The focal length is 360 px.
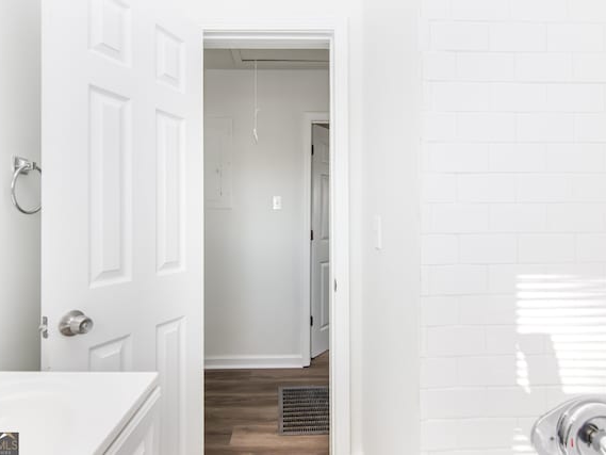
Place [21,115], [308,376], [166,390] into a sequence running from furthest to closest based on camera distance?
[308,376], [166,390], [21,115]

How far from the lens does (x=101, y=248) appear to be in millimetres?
1144

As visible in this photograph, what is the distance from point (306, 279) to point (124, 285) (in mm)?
1918

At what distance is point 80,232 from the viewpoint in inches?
42.4

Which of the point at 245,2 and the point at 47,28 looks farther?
the point at 245,2

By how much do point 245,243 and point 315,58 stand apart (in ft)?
5.07

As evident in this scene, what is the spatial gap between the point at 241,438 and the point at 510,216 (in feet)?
5.91

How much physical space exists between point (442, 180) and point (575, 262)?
1.30 feet

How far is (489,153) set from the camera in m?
0.91

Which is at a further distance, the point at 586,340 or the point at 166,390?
the point at 166,390

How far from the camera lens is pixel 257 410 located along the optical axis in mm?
2271

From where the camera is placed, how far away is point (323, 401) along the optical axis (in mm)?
2406

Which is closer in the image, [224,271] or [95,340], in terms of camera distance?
[95,340]

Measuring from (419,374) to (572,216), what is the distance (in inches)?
21.8

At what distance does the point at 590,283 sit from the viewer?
933 mm

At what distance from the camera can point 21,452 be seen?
2.18 ft

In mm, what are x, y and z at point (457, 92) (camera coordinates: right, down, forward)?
(379, -333, 900)

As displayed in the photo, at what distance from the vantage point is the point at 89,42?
1114mm

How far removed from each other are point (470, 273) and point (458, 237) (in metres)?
0.09

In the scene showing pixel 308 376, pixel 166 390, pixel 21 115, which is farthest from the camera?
pixel 308 376

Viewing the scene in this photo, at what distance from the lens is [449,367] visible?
2.98 feet

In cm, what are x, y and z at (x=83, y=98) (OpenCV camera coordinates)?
(-68, -40, 109)

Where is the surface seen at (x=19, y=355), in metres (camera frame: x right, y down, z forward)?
(-0.90, 0.41, 1.12)
